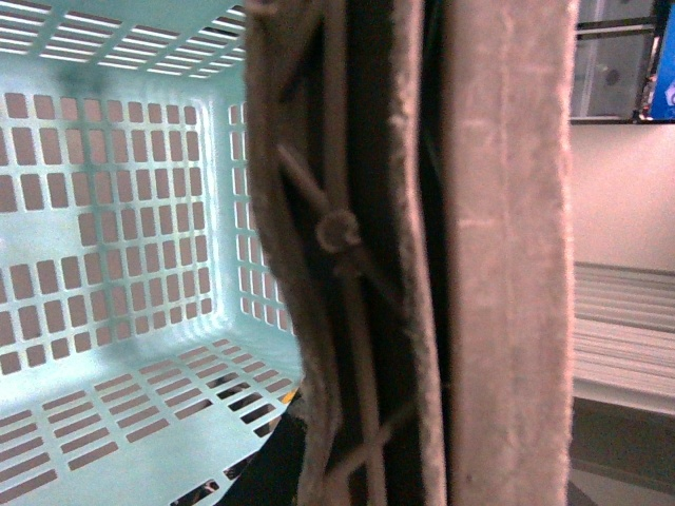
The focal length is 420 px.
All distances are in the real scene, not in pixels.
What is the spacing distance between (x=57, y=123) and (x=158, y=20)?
3.97 inches

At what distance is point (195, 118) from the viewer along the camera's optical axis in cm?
31.3

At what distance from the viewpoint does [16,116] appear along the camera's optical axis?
0.240m

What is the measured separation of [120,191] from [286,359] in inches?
6.54

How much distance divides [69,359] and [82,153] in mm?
140

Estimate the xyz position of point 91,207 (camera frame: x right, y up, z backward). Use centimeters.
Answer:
(-16.3, 3.4, -27.7)

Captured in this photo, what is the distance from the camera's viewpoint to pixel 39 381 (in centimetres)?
27.5

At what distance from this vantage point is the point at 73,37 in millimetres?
213

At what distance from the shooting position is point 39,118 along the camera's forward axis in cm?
24.7

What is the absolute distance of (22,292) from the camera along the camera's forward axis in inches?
10.24

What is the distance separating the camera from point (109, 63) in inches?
10.15

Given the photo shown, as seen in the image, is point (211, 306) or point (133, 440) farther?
point (211, 306)

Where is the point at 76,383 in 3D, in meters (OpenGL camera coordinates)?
(-0.180, -0.086, -0.287)

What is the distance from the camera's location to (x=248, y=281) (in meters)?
0.348

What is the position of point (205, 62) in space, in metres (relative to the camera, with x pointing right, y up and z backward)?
(-0.085, 0.126, -0.269)

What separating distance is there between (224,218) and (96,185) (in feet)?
0.310

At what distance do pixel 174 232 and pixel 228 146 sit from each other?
0.078 metres

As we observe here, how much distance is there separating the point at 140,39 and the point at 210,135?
100 mm

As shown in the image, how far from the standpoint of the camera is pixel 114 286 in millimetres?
298
